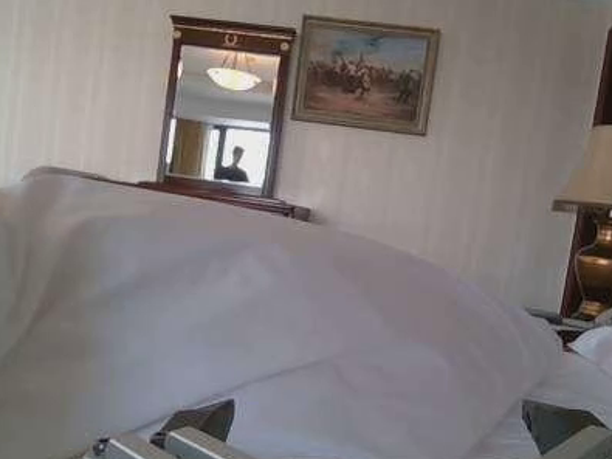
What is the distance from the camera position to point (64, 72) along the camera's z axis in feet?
12.69

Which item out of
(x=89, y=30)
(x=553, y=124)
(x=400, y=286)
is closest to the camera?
(x=400, y=286)

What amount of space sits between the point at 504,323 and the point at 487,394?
0.370ft

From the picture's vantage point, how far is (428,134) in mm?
3525

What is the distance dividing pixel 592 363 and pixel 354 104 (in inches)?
94.78

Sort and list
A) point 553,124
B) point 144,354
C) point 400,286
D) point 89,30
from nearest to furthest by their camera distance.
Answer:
1. point 144,354
2. point 400,286
3. point 553,124
4. point 89,30

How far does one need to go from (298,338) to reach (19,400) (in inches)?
7.53

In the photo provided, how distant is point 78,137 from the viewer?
3.86 meters

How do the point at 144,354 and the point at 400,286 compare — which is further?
the point at 400,286

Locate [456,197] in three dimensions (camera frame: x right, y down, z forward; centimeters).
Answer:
(87.4, -18.3, 350.0)

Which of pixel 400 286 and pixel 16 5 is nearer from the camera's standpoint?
pixel 400 286

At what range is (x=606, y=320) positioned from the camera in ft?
6.21

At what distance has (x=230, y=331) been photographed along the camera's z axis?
43.6 cm

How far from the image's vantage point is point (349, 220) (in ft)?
11.81

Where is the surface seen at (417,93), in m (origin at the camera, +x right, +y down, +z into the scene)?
(0.646, -0.778, 3.525)

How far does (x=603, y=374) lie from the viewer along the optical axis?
1.37m

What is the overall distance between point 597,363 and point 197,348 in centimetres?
132.9

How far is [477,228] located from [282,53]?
151.8cm

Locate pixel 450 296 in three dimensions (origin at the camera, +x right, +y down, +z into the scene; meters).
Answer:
(0.156, 0.073, 0.646)

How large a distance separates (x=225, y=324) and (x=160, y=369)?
0.06 metres

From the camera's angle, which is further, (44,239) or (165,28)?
(165,28)

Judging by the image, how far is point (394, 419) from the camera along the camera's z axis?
50.4cm

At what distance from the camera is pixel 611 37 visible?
10.646 feet
